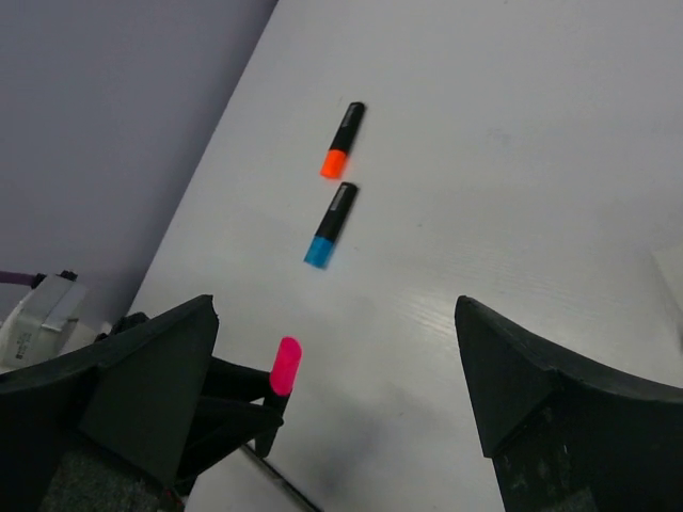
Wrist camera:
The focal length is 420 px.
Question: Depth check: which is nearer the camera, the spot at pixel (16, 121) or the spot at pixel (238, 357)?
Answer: The spot at pixel (238, 357).

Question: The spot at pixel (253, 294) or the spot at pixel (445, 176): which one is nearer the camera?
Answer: The spot at pixel (445, 176).

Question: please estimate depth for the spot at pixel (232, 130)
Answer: ~723 mm.

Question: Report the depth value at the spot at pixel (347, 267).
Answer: ~455 mm.

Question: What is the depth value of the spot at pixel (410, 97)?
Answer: ~489 mm.

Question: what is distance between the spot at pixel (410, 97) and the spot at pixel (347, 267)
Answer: ~213 mm.

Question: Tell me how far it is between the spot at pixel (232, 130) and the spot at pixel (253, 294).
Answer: ~336 mm.

